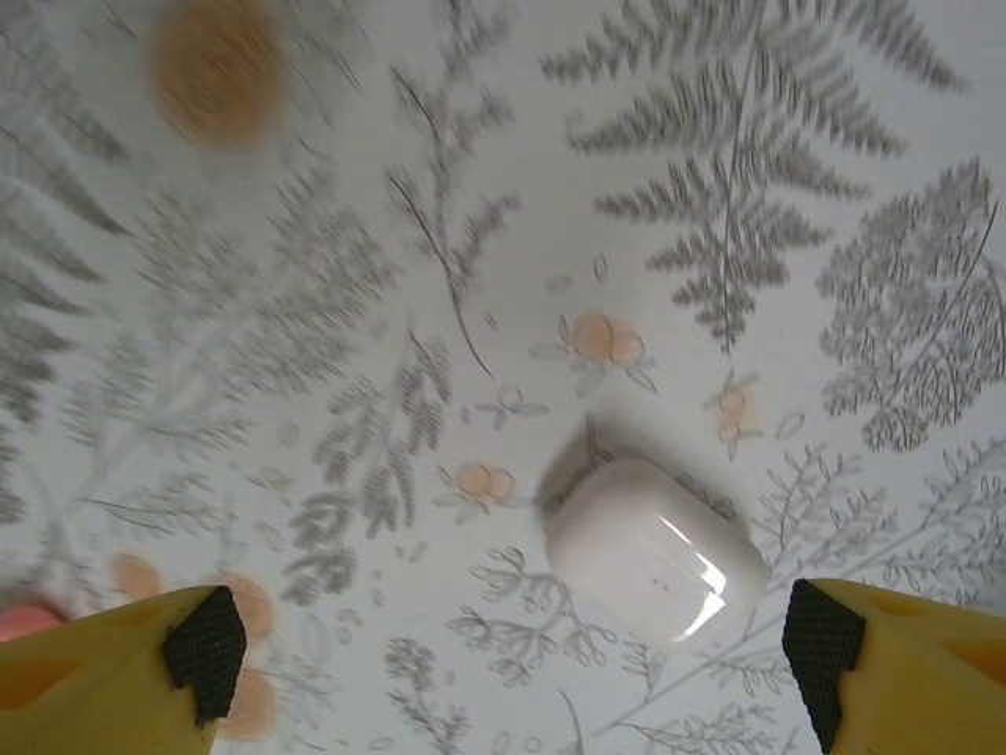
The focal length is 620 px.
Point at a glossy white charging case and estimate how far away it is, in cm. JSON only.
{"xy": [634, 543], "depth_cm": 16.6}
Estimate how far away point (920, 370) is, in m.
0.164
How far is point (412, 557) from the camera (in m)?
0.202
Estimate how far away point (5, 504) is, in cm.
22.0
